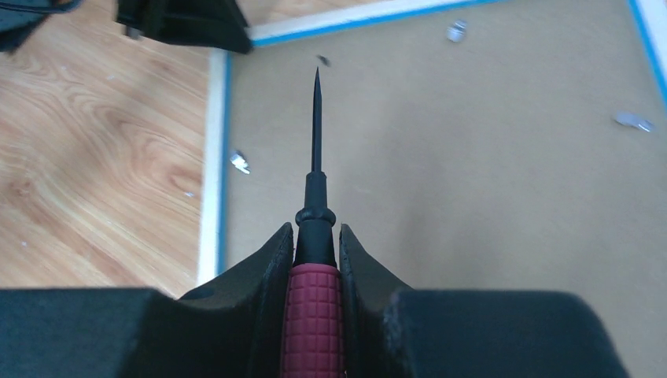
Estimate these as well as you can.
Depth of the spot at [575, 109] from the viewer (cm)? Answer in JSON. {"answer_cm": 23.7}
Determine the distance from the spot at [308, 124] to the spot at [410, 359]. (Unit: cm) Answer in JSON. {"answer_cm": 25.6}
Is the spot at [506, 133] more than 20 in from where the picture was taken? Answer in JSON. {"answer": false}
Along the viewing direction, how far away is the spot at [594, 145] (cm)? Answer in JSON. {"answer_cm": 22.9}
